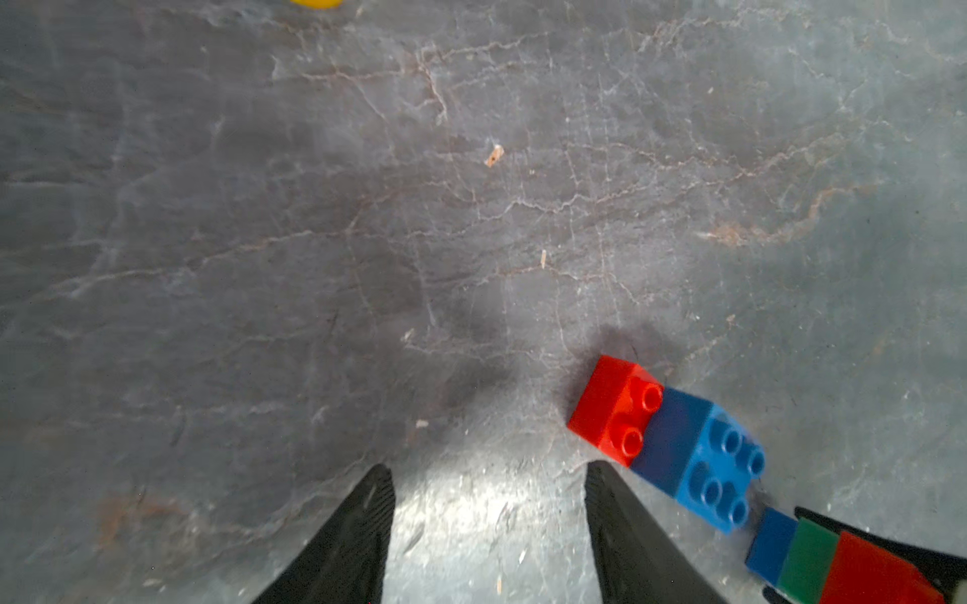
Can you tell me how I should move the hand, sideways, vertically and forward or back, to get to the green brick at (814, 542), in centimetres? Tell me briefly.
Approximately 15.0 centimeters right, 7.6 centimeters down and 2.7 centimeters forward.
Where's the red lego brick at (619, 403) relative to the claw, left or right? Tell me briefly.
From what I can see, right.
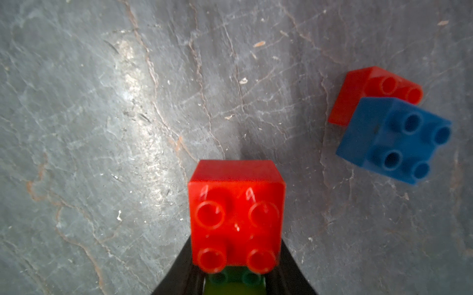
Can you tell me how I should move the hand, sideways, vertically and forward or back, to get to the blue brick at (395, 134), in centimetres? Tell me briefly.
Approximately 7.3 centimeters right, 5.8 centimeters up and 0.7 centimeters forward.
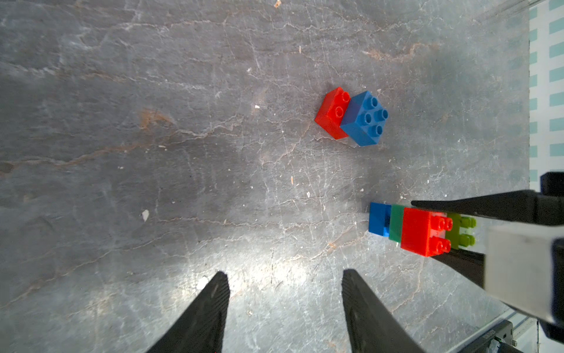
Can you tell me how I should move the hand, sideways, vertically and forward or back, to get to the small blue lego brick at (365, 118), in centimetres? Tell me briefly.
Approximately 6.7 centimeters right, 5.2 centimeters up and 10.1 centimeters forward.
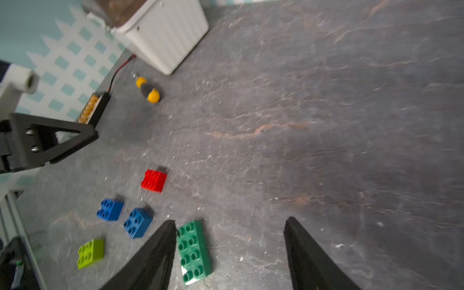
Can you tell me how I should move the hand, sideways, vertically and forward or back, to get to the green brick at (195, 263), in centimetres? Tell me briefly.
Approximately 4.3 centimeters left, 13.5 centimeters down and 5.8 centimeters forward.
